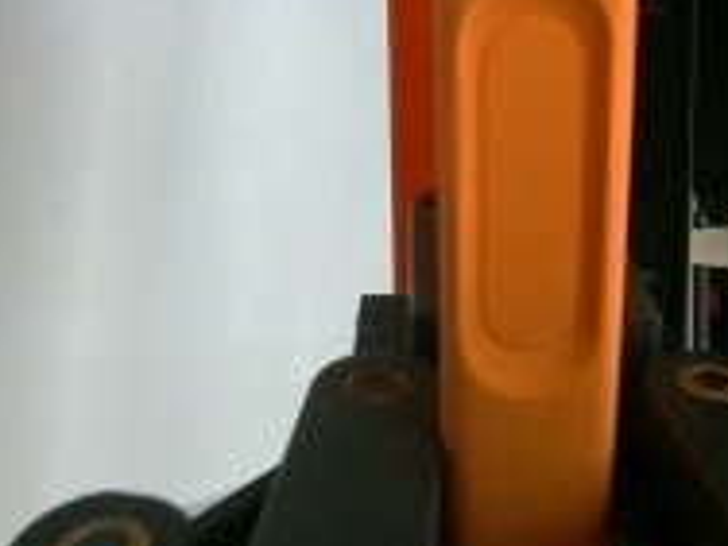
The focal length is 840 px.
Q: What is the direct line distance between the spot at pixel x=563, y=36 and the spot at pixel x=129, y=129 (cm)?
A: 20.0 cm
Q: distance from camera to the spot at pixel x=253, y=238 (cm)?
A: 29.5 cm
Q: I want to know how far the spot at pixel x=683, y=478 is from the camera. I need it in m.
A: 0.063 m
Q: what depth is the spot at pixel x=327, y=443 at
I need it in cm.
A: 6.9 cm
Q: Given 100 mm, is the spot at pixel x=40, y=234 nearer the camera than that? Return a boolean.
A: false
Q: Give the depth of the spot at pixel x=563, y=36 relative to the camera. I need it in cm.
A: 5.2 cm
